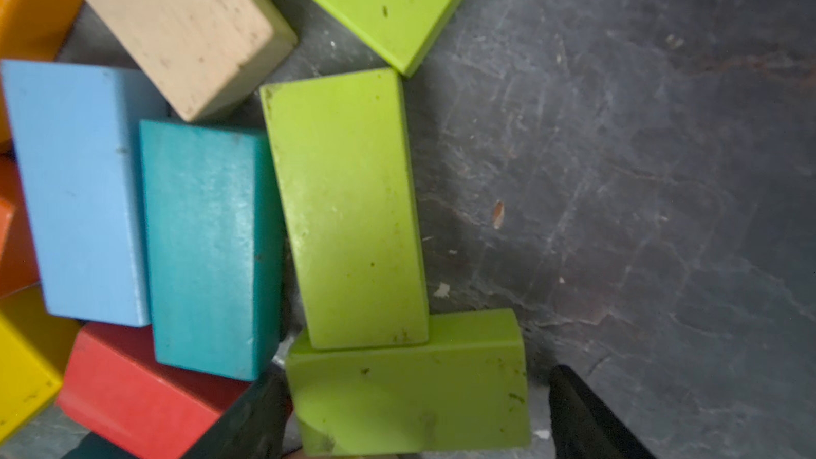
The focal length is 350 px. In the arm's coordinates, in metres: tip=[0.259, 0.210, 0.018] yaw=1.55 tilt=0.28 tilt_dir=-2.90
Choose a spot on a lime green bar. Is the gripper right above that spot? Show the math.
Lime green bar: at (409, 387)
Where the gripper would land: (415, 402)
Gap right in the picture: about 0.000 m
Gap up in the picture: about 0.010 m
Picture right, in the arm's axes = (cos(yaw), sin(yaw)) = (cos(1.55), sin(1.55)) = (0.021, 1.000)
Picture up, in the arm's axes = (-sin(yaw), cos(yaw)) = (-1.000, 0.021)
Move = gap right * picture right + gap up * picture up = 0.000 * (0.021, 1.000) + 0.010 * (-1.000, 0.021) = (-0.010, 0.000) m
Target = tip + move = (0.259, 0.210) + (-0.010, 0.000) = (0.249, 0.210) m
Length of the move = sqrt((-0.010)^2 + 0.000^2) = 0.010 m
Lined up (within 0.02 m)? 0.010 < 0.02, so yes
